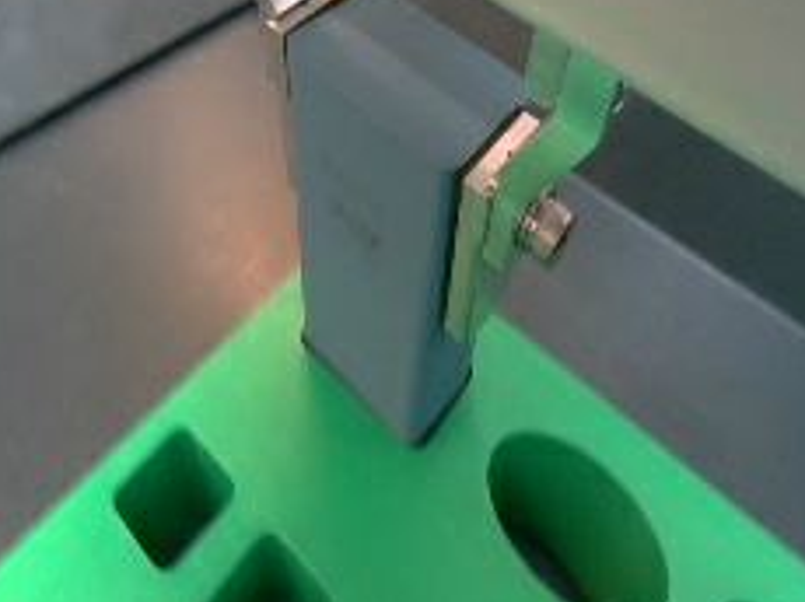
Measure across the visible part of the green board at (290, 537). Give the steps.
Actual size ≈ 21.3 cm
Endpoints: (29, 537), (768, 537)
Size in the image = 768 − 29 = 739 px
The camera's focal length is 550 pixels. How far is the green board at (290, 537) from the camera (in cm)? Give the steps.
Depth = focal length × actual size / size in the image = 550 × 21.3 / 739 = 15.9 cm
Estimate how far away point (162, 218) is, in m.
0.289
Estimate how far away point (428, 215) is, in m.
0.114
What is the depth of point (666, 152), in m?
0.284
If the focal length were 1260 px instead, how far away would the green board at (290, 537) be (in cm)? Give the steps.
Depth = focal length × actual size / size in the image = 1260 × 21.3 / 739 = 36.3 cm
